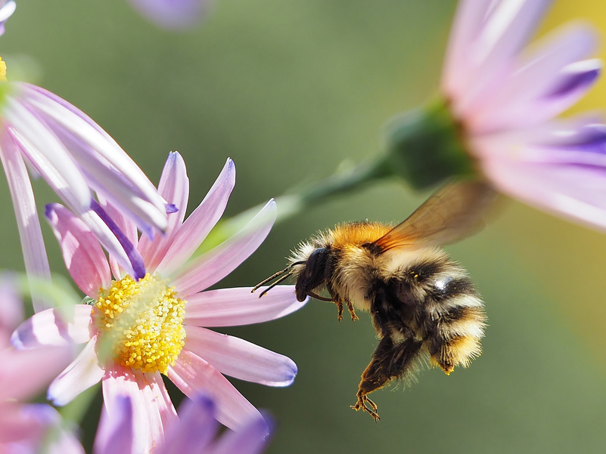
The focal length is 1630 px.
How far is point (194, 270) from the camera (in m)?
0.139
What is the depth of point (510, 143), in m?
0.111
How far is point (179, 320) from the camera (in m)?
0.140
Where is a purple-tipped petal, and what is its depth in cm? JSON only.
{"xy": [24, 211], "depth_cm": 13.2}
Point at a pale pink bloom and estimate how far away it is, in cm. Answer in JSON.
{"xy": [536, 94], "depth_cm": 10.9}
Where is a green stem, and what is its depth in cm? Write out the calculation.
Location: (307, 198)
Opposite edges: (196, 250), (390, 163)
Apparent size = √((390 − 196)² + (250 − 163)²) = 213 px
Real size ≈ 1.4 cm
Depth = focal length × real size ÷ apparent size = 1630 × 1.4 ÷ 213 = 10.7 cm
